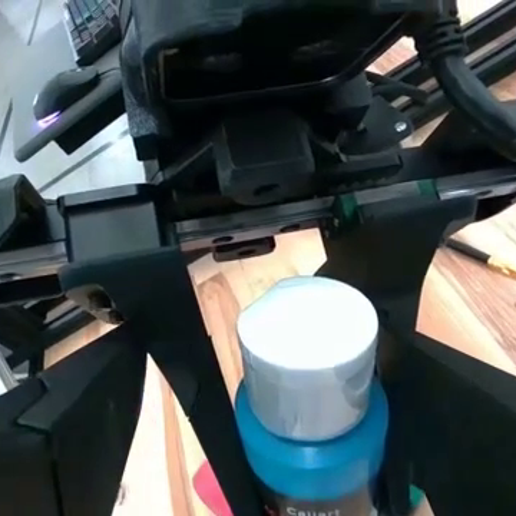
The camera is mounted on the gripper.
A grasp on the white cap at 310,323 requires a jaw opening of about 2.4 cm.
